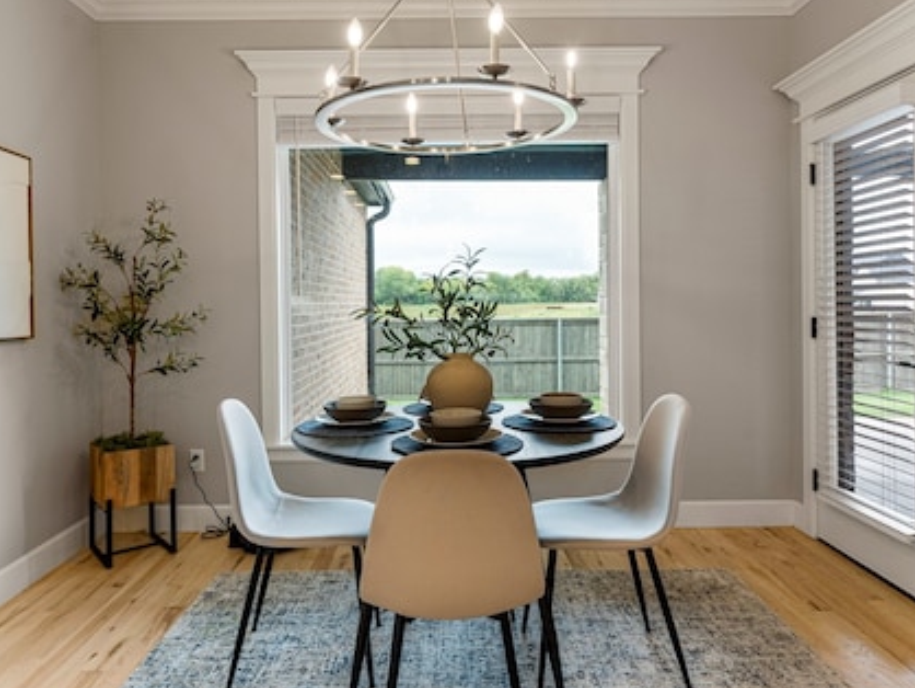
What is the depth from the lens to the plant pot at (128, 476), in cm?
333.4
